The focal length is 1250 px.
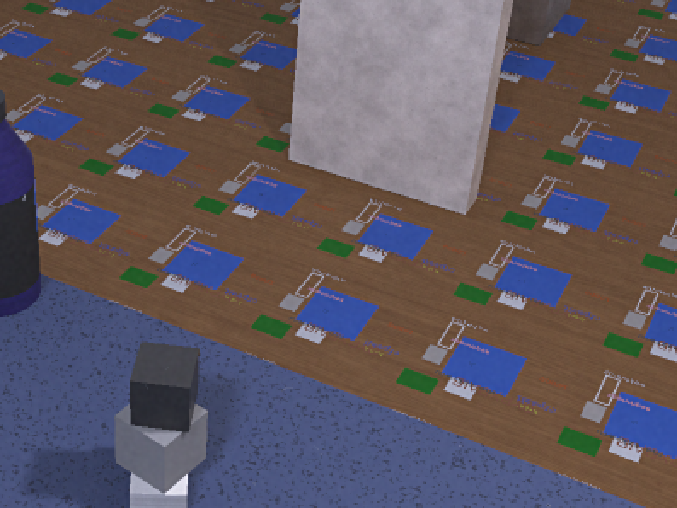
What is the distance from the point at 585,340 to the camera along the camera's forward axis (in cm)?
224.6

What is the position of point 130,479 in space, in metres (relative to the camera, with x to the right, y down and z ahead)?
(-0.114, 0.124, 0.682)

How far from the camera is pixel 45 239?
7.673ft

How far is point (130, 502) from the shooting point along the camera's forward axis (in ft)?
2.226

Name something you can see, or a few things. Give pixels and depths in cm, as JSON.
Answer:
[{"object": "block", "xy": [161, 449], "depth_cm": 65.9}]

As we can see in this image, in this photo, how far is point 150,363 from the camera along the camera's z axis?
2.162ft

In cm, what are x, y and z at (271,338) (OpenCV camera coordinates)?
(-11.5, 14.6, 216.9)

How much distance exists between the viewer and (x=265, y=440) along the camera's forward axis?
2.430 feet

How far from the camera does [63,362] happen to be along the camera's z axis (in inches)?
30.62

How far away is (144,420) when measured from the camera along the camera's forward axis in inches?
26.09

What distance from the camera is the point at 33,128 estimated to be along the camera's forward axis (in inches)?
104.54
